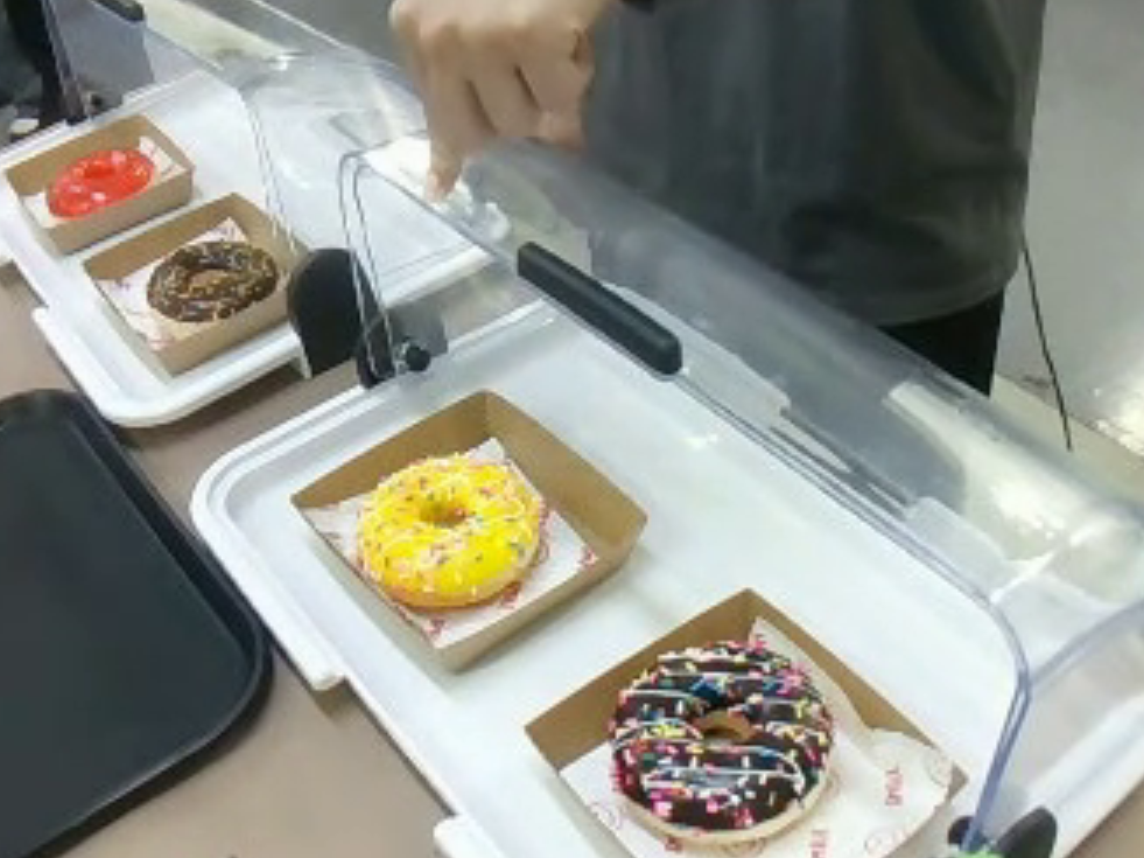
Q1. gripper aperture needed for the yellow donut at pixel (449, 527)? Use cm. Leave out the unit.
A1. 9.0

